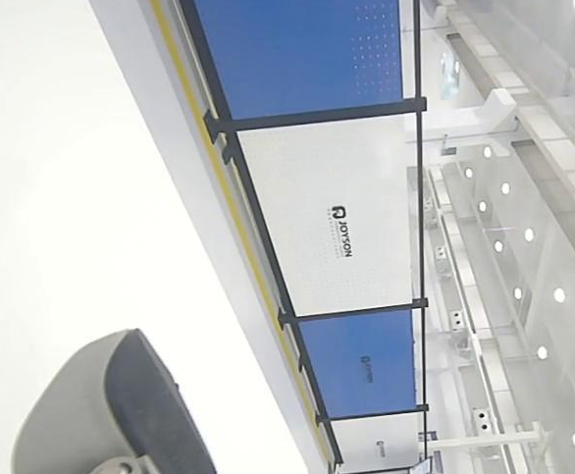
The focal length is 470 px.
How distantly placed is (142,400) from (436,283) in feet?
19.496

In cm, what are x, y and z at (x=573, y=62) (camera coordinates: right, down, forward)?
(294.1, -182.8, 457.1)

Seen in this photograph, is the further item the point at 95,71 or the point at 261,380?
the point at 261,380

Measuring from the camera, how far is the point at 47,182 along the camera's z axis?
34.4cm

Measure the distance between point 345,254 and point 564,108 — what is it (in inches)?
152.62

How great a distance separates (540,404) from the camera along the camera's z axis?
4.559 meters

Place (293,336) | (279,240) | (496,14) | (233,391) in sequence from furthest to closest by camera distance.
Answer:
1. (496,14)
2. (293,336)
3. (279,240)
4. (233,391)

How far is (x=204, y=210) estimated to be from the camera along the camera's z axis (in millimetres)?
2290

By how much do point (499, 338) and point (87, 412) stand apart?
602.7 cm

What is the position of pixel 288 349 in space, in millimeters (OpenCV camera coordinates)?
(3, 750, 2967)

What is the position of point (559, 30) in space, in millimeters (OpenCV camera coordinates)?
(2893, -2210, 4801)

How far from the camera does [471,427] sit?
14.955 feet

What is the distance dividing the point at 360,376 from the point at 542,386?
3.049 metres

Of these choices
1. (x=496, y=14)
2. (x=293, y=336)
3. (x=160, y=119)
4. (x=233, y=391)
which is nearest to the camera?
(x=233, y=391)

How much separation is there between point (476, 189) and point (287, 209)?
15.399 feet

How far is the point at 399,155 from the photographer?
6.614 ft

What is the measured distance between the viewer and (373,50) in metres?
2.084

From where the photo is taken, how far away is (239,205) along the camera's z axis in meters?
2.462

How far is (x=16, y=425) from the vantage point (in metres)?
0.270

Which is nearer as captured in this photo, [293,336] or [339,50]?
[339,50]

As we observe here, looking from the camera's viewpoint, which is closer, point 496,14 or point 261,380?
point 261,380

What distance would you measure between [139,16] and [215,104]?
0.502 metres

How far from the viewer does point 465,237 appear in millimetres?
6161
